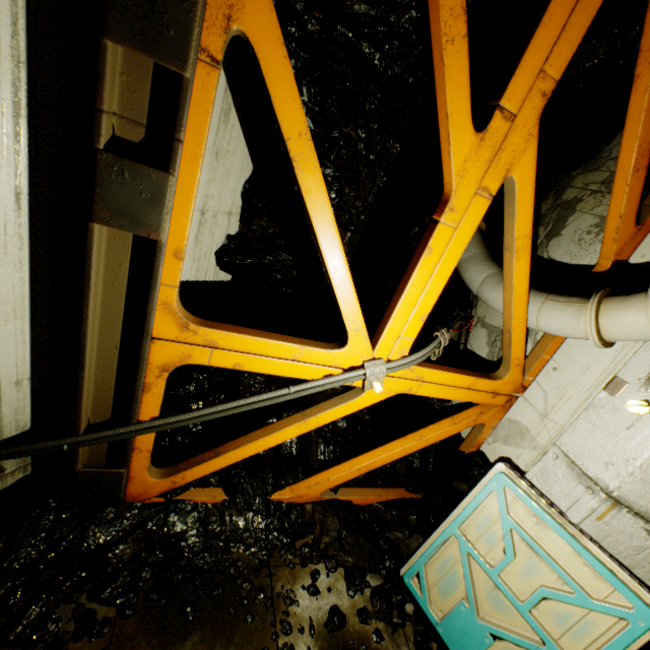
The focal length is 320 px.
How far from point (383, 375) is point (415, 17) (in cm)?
343

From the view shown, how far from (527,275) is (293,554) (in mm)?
4225

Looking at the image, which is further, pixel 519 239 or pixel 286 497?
pixel 286 497

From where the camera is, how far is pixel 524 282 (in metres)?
3.51

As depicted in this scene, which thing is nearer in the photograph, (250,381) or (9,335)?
(9,335)

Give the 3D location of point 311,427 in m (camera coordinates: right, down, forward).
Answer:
(-0.16, 1.19, 3.80)

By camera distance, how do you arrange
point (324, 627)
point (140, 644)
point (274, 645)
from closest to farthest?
point (140, 644) < point (274, 645) < point (324, 627)

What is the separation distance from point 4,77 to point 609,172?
591 centimetres

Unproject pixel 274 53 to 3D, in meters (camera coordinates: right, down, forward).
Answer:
(-0.32, -1.70, 2.04)

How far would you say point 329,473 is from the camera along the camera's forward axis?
4.48 meters

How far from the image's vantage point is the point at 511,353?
4.04m

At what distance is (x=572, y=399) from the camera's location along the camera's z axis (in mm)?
3963

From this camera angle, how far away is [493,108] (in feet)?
8.46

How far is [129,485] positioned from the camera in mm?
3559

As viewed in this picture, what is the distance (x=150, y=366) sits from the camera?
290cm

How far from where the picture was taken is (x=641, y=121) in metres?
2.91

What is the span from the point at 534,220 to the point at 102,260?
18.1 feet

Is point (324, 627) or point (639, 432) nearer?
point (639, 432)

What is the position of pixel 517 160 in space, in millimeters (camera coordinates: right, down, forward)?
(1654, -1410, 2793)

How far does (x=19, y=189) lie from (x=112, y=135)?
0.80m

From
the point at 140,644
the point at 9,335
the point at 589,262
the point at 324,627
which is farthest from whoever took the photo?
the point at 589,262

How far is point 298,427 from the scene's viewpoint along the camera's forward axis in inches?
148

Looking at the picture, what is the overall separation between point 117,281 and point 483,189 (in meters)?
3.18
